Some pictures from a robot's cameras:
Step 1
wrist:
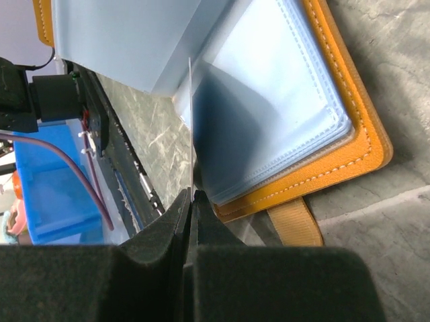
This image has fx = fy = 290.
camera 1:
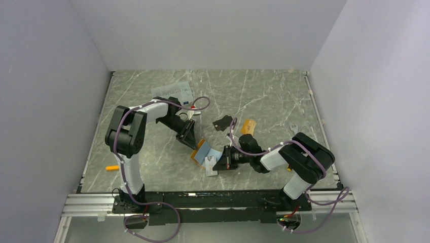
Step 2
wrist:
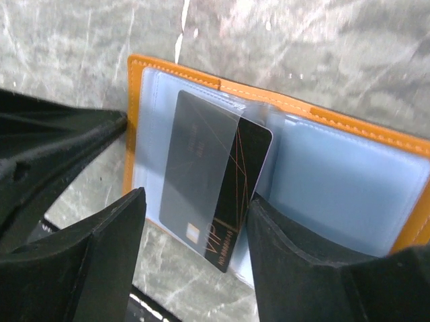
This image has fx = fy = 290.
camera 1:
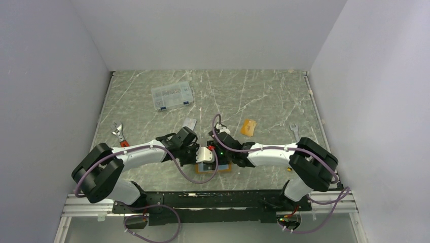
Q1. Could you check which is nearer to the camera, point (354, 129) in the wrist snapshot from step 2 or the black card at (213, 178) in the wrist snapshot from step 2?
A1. It's point (354, 129) in the wrist snapshot from step 2.

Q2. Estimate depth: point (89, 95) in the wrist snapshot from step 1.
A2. Around 36.6 centimetres.

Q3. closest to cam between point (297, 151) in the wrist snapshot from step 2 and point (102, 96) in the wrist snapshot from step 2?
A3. Going with point (297, 151) in the wrist snapshot from step 2.

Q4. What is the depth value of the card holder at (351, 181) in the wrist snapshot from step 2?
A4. Its depth is about 11.9 centimetres.

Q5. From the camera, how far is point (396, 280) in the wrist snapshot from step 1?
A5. Around 8.8 centimetres.

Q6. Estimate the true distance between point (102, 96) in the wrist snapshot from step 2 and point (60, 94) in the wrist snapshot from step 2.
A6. The distance is about 4.4 centimetres.

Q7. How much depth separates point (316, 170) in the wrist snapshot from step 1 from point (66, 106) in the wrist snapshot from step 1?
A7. Roughly 29.0 centimetres.

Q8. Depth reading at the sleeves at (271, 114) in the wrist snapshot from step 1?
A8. 10.4 centimetres from the camera.

